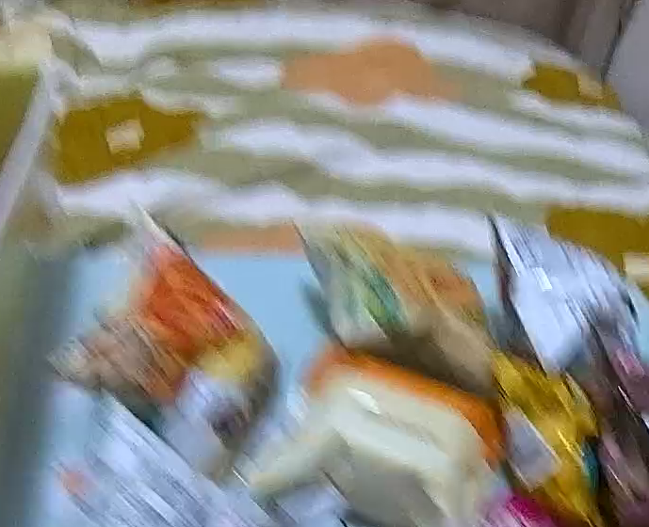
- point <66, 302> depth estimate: 424 mm.
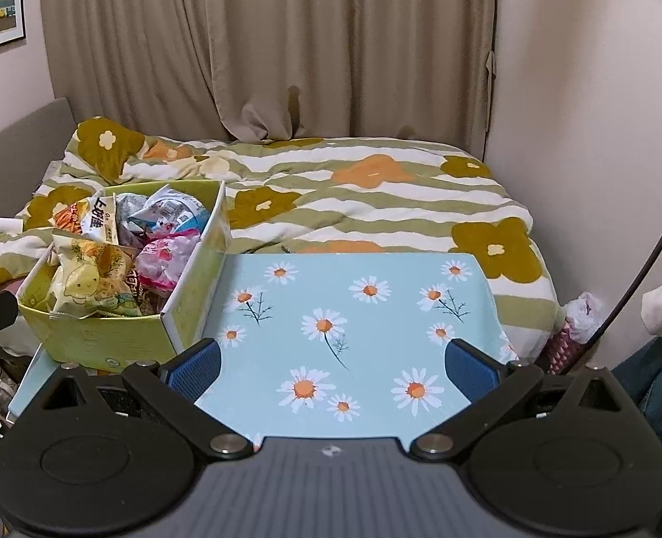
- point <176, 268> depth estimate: 379 mm.
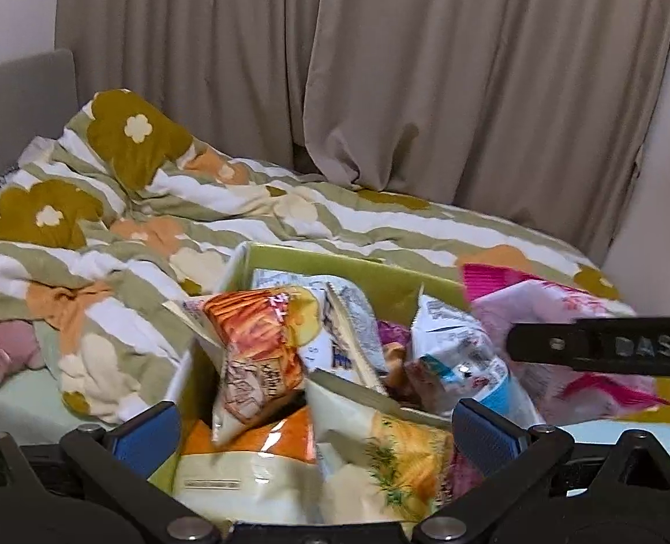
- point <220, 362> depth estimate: 248 mm.
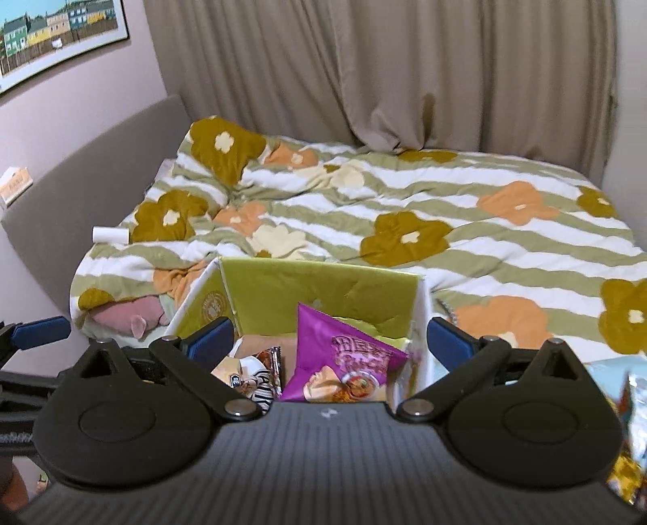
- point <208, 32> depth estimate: 1049 mm.
